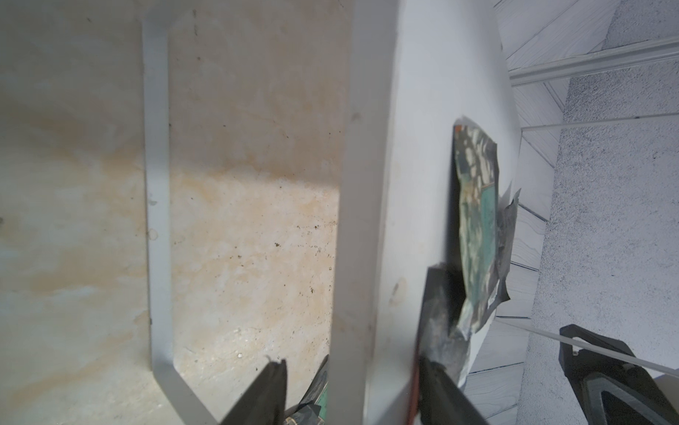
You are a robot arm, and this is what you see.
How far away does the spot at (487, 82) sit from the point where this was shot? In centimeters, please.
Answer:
Around 12.7 centimeters.
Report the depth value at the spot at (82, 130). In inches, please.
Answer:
Around 5.1 inches.
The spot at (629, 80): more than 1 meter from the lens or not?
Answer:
No.
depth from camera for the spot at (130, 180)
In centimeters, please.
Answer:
Around 14.6 centimeters.
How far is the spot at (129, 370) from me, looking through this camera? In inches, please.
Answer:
Around 5.9 inches.
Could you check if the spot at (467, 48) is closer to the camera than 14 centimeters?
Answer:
Yes.
